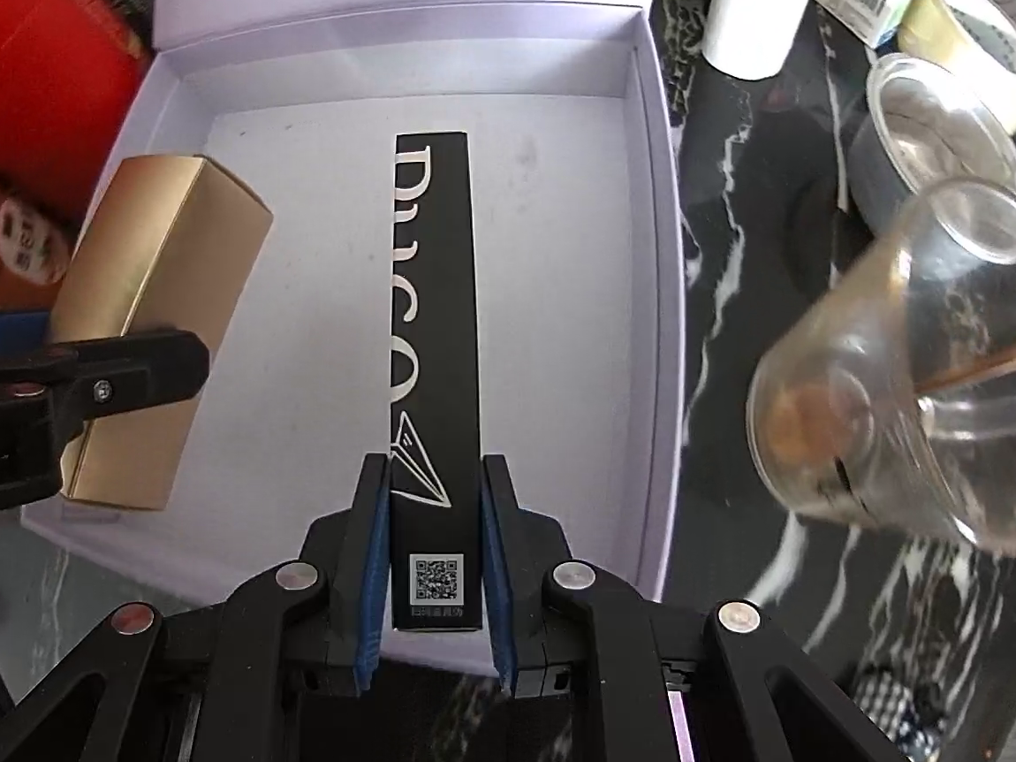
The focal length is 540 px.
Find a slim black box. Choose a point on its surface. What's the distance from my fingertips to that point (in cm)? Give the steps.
Where the fingertips would meet: pixel (439, 476), depth ~ 12.9 cm
Slim black box: pixel (434, 247), depth ~ 12.2 cm
Forward = object depth - fingertip depth = 12.2 - 12.9 = -0.7 cm
Right of the fingertips ~ -0.1 cm
Down from the fingertips ~ -5.4 cm
Distance = sqrt(forward**2 + right**2 + down**2) = sqrt((-0.7)**2 + (-0.1)**2 + (-5.4)**2) = 5.4 cm
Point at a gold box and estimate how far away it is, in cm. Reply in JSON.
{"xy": [173, 240], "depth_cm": 13.1}
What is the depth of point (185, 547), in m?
0.20
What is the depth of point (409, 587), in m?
0.10
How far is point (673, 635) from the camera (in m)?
0.06
